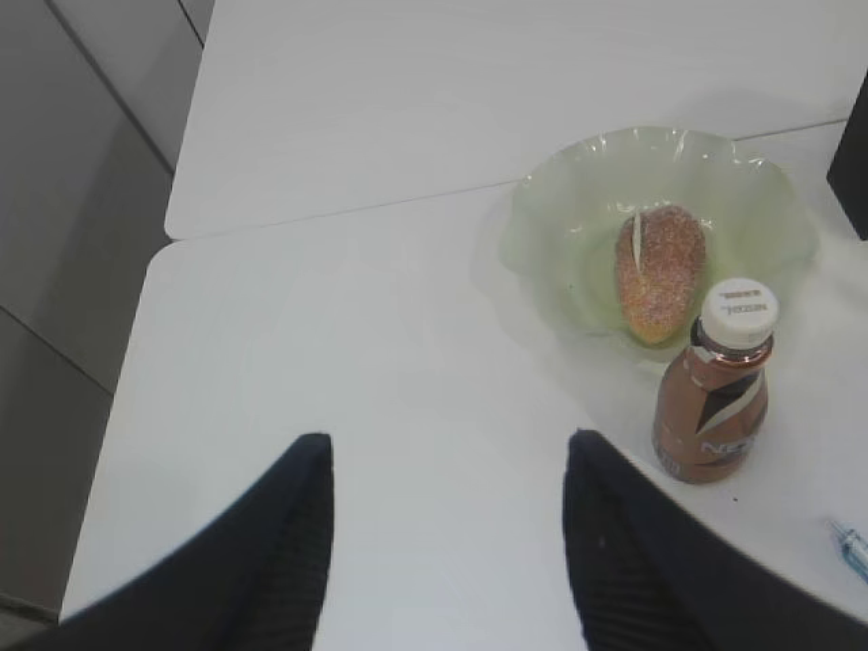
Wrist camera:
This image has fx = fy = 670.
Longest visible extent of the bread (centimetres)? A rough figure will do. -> 10 cm.
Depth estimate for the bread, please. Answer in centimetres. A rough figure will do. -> 46 cm.
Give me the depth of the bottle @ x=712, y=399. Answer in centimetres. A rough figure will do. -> 35 cm.
